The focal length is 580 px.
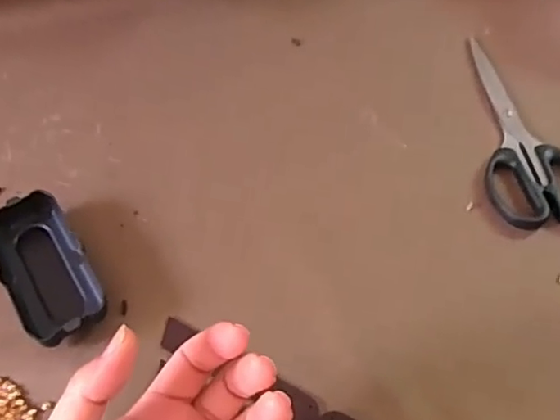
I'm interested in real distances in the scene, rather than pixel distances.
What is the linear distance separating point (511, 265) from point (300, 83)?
0.219 meters

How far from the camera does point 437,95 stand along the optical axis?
479mm

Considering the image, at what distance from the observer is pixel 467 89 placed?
1.591 ft

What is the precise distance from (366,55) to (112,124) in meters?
0.226

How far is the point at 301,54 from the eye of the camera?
1.684ft

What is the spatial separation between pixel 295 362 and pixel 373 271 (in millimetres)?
86

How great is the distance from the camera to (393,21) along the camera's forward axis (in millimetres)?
527

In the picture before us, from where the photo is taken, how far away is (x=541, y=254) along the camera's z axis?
1.319 feet

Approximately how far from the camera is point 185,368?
273 millimetres

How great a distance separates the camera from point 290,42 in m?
0.521

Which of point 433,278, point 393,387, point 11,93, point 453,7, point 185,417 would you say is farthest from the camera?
point 453,7

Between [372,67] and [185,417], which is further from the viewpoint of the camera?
[372,67]

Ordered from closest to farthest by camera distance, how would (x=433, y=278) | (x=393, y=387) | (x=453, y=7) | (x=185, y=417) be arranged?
(x=185, y=417) < (x=393, y=387) < (x=433, y=278) < (x=453, y=7)

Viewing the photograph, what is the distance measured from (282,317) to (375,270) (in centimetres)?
7.3

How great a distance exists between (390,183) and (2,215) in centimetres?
27.8

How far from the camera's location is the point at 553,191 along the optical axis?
1.384ft

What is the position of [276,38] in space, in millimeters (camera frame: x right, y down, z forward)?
(-4, -153, 517)

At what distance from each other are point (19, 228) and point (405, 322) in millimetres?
269

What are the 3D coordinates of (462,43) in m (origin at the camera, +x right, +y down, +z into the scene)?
(0.162, -0.148, 0.522)

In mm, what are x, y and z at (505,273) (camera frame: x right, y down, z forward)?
(149, 42, 390)

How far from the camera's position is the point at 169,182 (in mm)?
429
